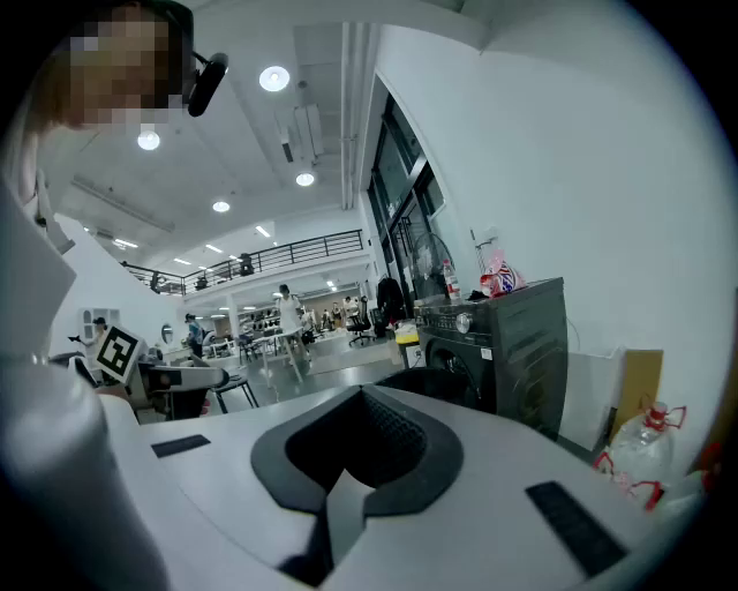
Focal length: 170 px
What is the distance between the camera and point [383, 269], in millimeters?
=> 5026 millimeters
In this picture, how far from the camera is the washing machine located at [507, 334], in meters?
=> 0.424 meters
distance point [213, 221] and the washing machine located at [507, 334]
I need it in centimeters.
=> 715.2 centimeters
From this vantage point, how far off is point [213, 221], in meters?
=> 4.334 meters
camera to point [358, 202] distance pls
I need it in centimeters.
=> 565.0 centimeters
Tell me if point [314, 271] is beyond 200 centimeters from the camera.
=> yes
